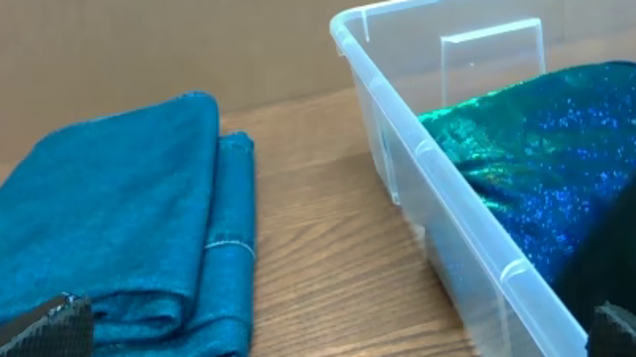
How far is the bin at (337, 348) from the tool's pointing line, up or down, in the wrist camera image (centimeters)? Down by 16.7 cm.
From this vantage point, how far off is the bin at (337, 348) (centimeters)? Approx. 29.9 cm.
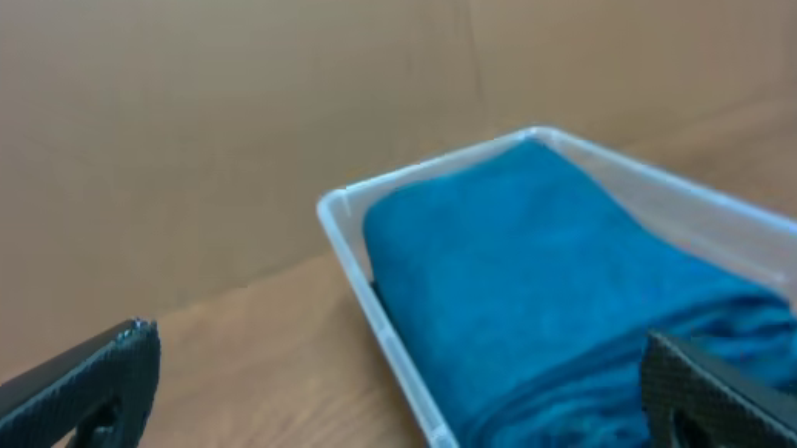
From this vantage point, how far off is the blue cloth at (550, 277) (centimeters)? Approx. 33.7 cm.
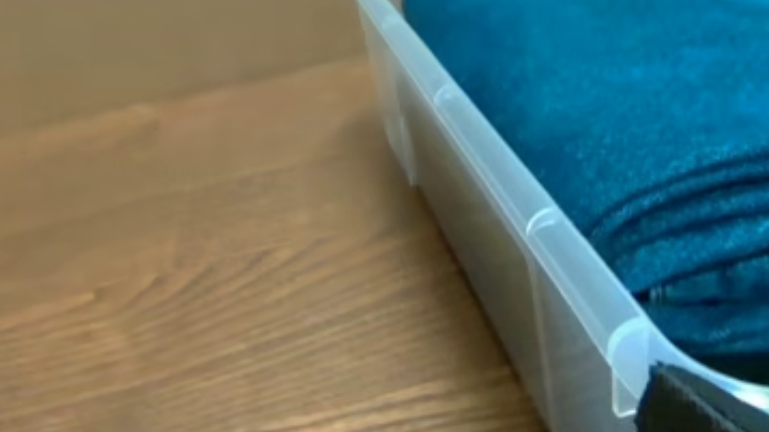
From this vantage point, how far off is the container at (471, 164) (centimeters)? Approx. 22.0 cm.
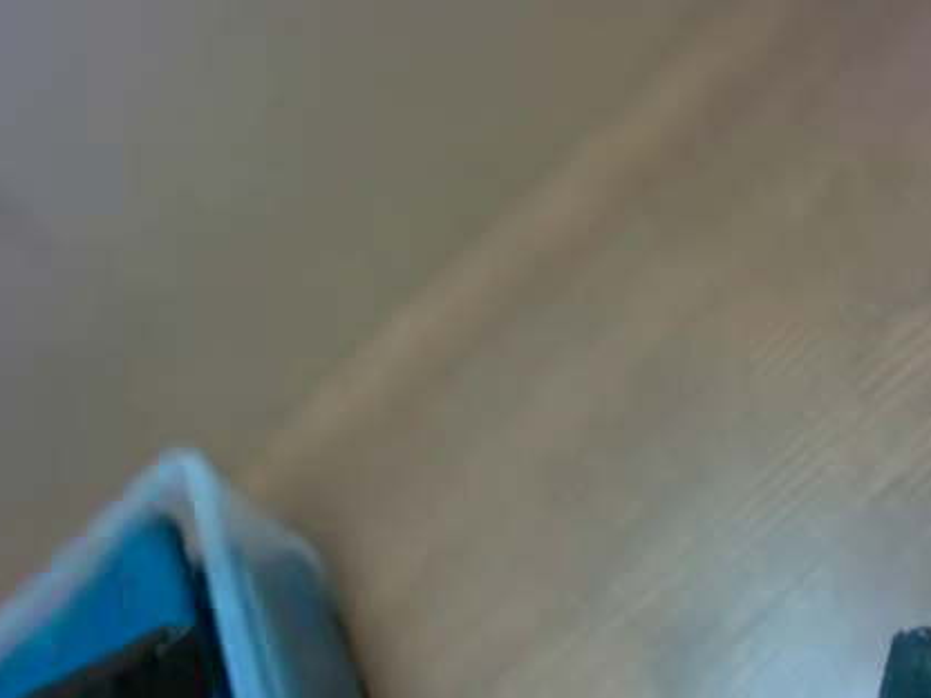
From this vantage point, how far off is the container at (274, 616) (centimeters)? Approx. 43.6 cm.
